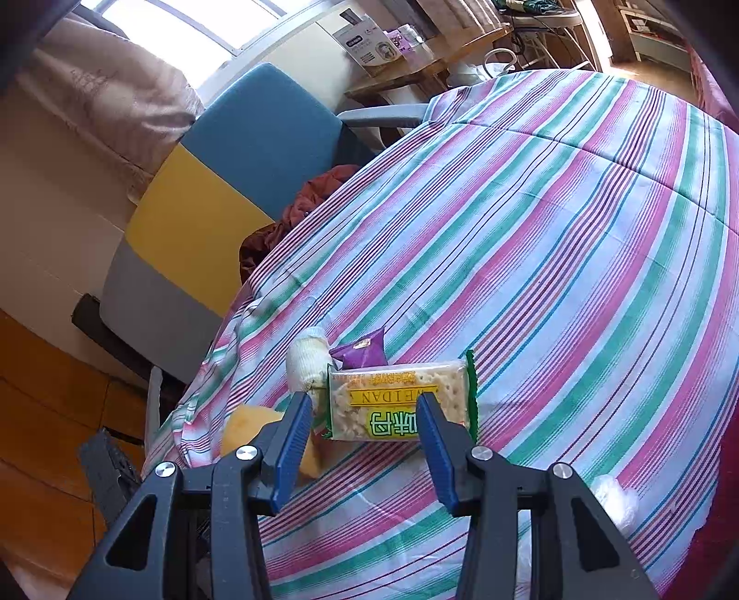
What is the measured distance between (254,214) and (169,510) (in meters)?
0.875

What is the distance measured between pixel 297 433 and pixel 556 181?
289mm

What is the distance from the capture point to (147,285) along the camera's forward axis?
77.8 cm

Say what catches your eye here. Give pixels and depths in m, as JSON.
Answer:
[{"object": "purple snack pouch", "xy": [361, 353], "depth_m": 0.216}]

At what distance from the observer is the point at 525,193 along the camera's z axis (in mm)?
218

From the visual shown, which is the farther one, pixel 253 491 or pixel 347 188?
pixel 347 188

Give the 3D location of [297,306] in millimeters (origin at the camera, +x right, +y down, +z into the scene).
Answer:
(-85, -20, 357)

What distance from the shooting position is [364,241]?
1.089ft

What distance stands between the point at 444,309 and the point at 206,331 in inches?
37.25

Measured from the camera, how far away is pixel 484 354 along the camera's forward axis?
0.188 meters

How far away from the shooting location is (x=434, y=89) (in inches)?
21.90

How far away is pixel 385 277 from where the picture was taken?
285 mm

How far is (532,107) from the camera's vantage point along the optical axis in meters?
0.253

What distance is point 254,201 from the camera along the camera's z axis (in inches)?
30.08

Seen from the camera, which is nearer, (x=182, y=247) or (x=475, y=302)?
(x=475, y=302)

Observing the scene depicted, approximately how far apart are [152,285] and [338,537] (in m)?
0.981

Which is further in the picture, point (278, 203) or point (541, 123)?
point (278, 203)

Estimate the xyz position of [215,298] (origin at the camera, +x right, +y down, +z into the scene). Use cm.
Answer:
(-50.4, -8.1, 87.6)
